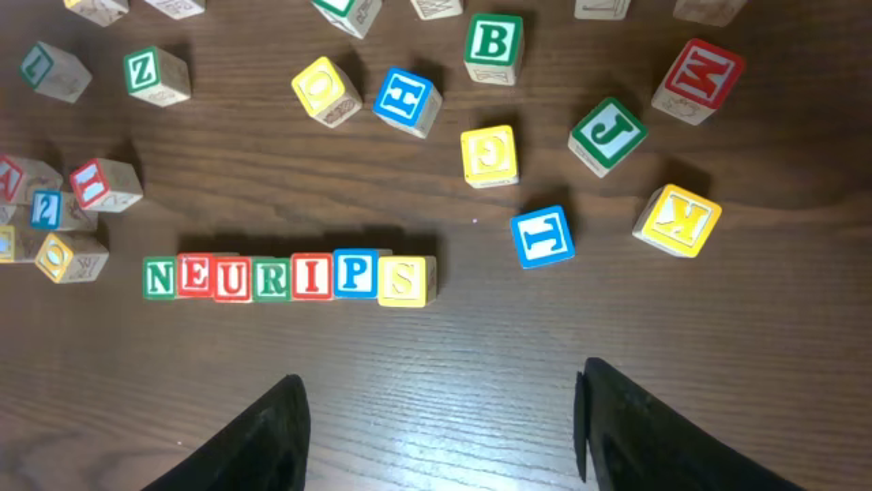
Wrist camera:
Question: Please say whether the green cube at pixel 609,131 lies to the right of the robot's hand.
Answer: yes

Question: Determine whether the yellow cube at pixel 679,217 is positioned to the right of the gripper in the frame.
Answer: yes

Question: Is the blue cube at pixel 406,104 right of the gripper or left of it?
Answer: left

Question: How far must I push the gripper forward so the fingertips line up with the blue cube at pixel 406,104?
Answer: about 208 mm

Question: Which direction, up or down in its own view, must the hand go to point right at the blue cube at pixel 406,104?
Answer: up

Question: How far back from the lens is the yellow cube at pixel 679,217?
Answer: about 231 mm

Question: Compute the distance along the gripper's forward axis from the finger tips to the green cube at pixel 609,131.
Answer: about 173 mm

